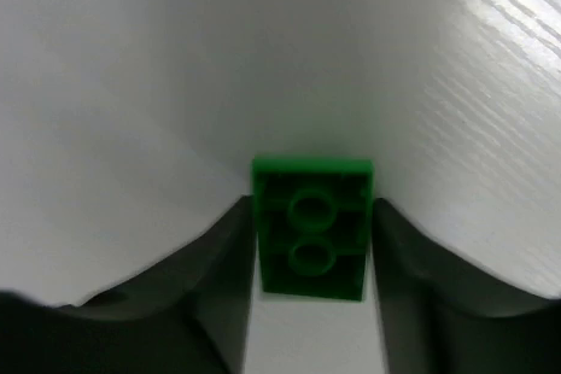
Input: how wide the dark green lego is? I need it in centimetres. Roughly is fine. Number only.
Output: 3
